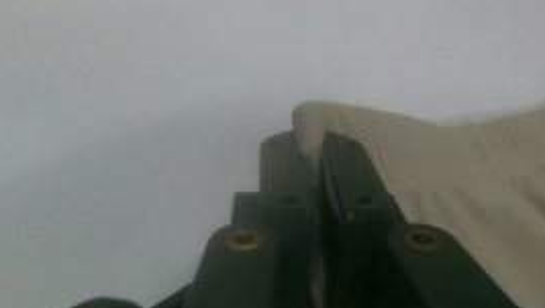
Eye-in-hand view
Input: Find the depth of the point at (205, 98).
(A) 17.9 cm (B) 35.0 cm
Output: (A)
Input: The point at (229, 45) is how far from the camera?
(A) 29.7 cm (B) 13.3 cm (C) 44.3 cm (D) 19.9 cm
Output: (D)
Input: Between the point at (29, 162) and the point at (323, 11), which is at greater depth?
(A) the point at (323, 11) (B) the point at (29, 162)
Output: (A)
